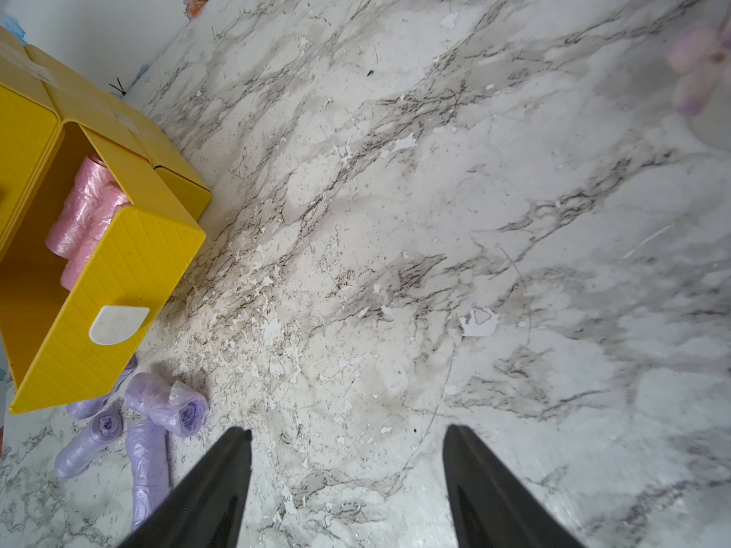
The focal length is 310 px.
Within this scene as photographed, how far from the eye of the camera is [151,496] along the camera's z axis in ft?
0.95

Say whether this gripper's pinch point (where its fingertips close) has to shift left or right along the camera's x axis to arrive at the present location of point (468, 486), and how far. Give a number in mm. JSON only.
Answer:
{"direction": "right", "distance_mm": 34}

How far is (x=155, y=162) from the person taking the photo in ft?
0.96

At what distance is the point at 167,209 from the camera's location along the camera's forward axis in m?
0.23

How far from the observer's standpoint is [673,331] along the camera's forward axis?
0.19 meters

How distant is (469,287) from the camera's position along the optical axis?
0.23 meters

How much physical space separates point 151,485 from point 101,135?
1.040 feet

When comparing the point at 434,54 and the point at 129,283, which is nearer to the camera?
the point at 129,283

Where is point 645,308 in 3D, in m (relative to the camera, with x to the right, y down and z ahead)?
(0.161, 0.018, 0.194)

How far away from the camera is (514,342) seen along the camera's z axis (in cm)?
21.6

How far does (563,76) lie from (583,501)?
0.26m

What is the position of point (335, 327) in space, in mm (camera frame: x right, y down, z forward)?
(-28, 44, 269)

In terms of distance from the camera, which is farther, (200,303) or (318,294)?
(200,303)

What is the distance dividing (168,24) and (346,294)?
513mm

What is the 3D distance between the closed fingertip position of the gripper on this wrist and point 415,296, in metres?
0.16

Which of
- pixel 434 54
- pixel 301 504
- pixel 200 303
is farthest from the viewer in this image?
pixel 200 303

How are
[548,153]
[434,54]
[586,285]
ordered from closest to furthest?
1. [586,285]
2. [548,153]
3. [434,54]

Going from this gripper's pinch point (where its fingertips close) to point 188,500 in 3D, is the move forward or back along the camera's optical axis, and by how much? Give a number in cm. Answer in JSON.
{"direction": "back", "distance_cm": 3.4}

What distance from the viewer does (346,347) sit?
0.857 feet

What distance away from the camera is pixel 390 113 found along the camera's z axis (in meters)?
0.28

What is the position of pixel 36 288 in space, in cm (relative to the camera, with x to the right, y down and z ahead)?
(-34.1, 1.4, 28.7)

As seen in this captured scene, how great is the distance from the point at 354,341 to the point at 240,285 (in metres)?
0.15

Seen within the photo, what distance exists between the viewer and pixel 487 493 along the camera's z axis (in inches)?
2.84

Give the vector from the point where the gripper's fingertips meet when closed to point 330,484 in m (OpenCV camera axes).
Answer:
(-0.021, 0.109, 0.152)

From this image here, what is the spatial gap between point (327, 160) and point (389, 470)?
258 mm

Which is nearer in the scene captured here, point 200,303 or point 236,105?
point 200,303

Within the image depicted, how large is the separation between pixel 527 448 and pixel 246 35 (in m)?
0.51
